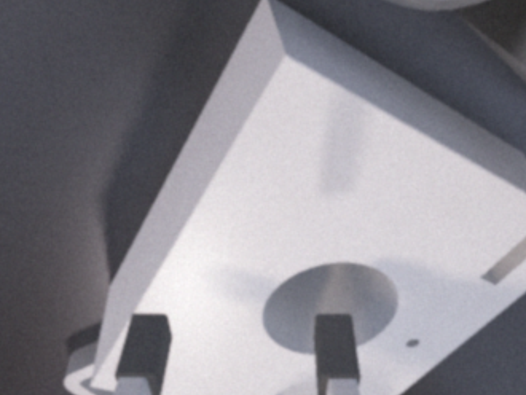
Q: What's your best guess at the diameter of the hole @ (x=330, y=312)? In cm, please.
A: Approx. 5.2 cm.
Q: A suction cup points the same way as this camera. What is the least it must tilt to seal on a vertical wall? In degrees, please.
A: Approx. 54 deg.
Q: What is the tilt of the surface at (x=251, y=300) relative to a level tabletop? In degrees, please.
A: Approx. 0 deg.
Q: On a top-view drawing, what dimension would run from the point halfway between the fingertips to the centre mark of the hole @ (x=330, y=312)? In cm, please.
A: Approx. 4.5 cm.
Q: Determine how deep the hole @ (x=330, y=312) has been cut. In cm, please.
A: Approx. 4.6 cm.
